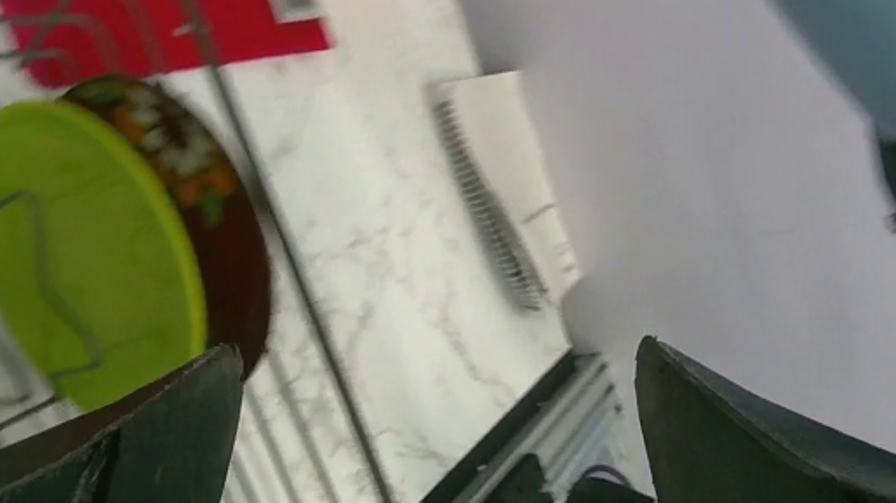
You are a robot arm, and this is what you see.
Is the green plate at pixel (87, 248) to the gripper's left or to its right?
left
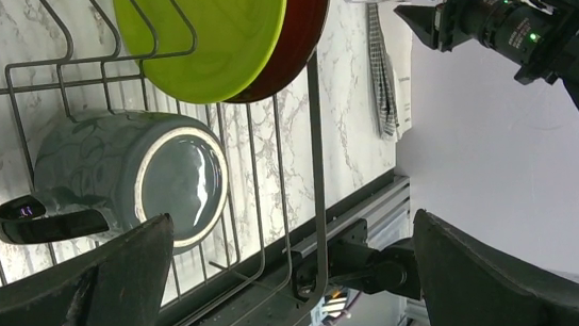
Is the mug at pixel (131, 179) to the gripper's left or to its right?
left
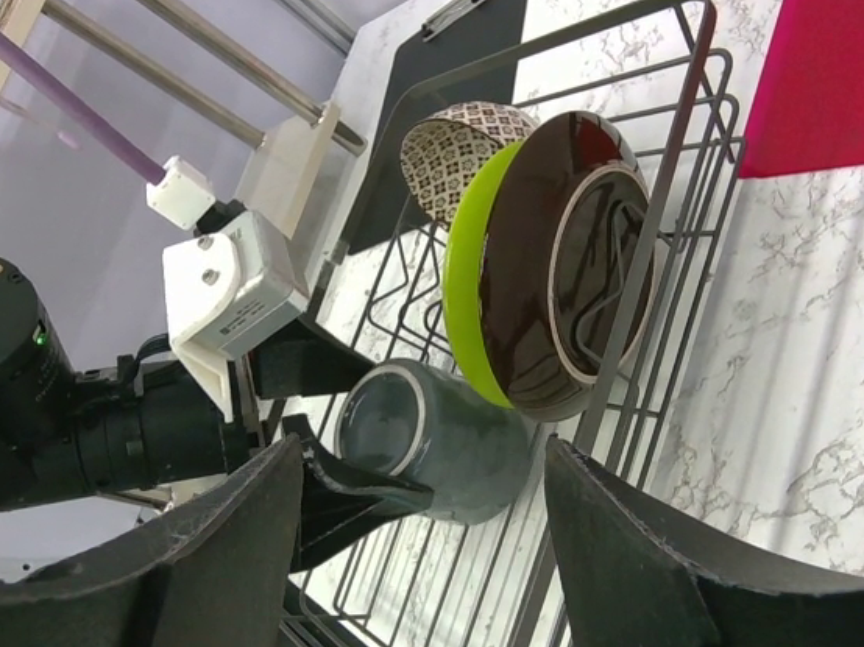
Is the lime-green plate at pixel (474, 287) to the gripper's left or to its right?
right
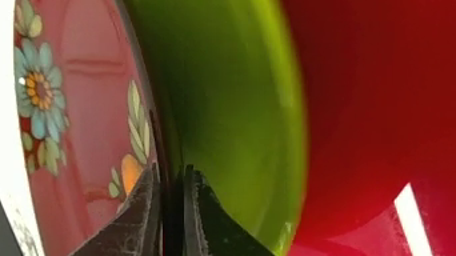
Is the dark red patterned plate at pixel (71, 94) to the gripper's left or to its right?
left
